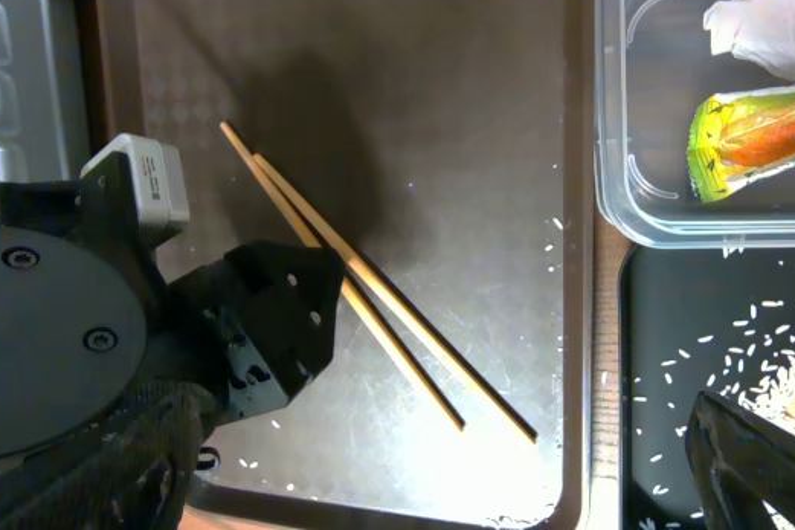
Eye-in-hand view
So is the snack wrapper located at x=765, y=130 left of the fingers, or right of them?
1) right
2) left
1
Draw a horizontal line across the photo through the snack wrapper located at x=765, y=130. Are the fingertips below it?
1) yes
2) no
1
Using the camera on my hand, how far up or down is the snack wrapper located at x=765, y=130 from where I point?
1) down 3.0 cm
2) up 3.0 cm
2
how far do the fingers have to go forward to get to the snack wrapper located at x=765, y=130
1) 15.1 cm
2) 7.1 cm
1
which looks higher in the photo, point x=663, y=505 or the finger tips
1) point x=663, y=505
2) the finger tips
2
